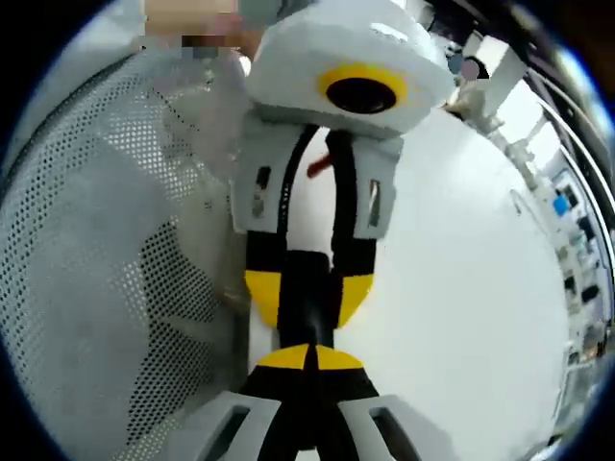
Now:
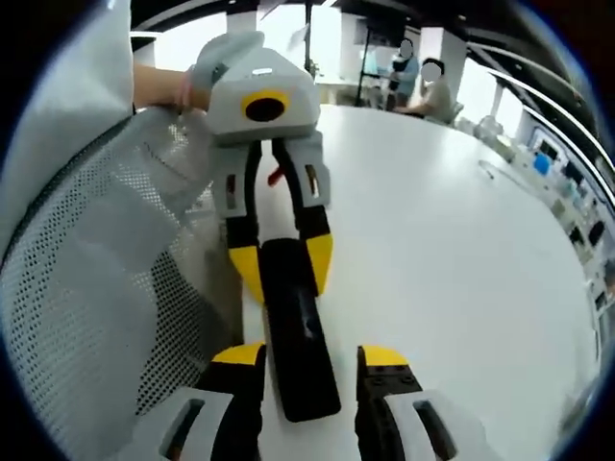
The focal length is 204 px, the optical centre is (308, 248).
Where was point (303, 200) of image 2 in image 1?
[355, 228]
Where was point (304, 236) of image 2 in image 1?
[340, 269]
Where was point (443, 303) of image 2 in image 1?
[444, 348]
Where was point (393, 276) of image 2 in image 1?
[410, 314]
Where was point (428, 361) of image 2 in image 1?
[414, 402]
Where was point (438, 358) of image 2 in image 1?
[423, 400]
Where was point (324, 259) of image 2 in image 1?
[355, 300]
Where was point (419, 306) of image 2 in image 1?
[424, 350]
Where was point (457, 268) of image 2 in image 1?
[467, 314]
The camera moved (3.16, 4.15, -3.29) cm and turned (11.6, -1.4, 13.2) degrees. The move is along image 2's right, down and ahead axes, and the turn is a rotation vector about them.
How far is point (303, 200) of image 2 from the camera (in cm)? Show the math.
Same point in image 1: (355, 228)
Lens distortion: small
Corrected for the turn = (355, 228) rotated by (-11.6, 1.4, -13.2) degrees = (359, 258)
Parallax in y = 258 - 200 = 58 px
Pixels from centre = 258 - 248 = 10 px
Depth = (focal length · move down - pixels from centre · move ahead) / parallax = (204 · 4.15 - 10 · (-3.29)) / 58 = (846.6 - (-32.9)) / 58 = 879.5 / 58 = 15.2 cm
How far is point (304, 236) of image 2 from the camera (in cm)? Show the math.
Same point in image 1: (340, 269)
Lens distortion: small
Corrected for the turn = (340, 269) rotated by (-11.6, 1.4, -13.2) degrees = (355, 303)
Parallax in y = 303 - 236 = 67 px
Pixels from centre = 303 - 248 = 55 px
Depth = (focal length · move down - pixels from centre · move ahead) / parallax = (204 · 4.15 - 55 · (-3.29)) / 67 = (846.6 - (-180.95)) / 67 = 1027.55 / 67 = 15.3 cm
